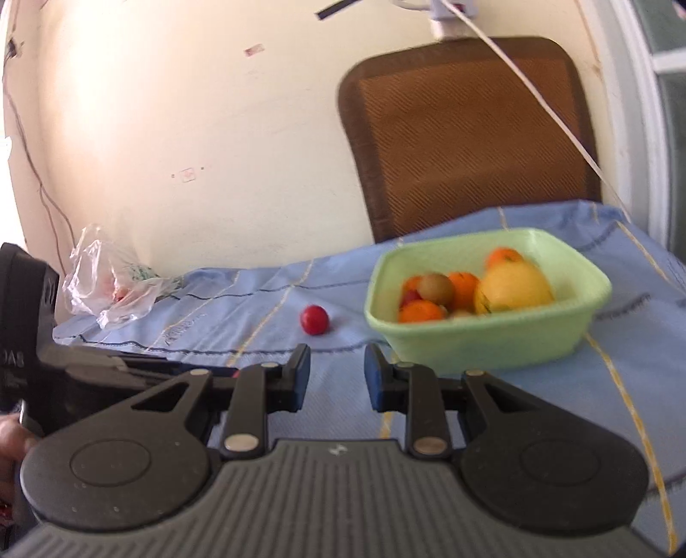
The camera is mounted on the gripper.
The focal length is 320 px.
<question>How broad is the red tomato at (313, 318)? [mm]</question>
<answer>Approximately 27 mm.</answer>
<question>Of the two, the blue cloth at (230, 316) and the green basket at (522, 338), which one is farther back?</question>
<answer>The blue cloth.</answer>
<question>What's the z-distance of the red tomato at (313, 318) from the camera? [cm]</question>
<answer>Approximately 30.2 cm.</answer>
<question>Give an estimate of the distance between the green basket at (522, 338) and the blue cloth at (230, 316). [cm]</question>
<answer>Approximately 34.1 cm.</answer>
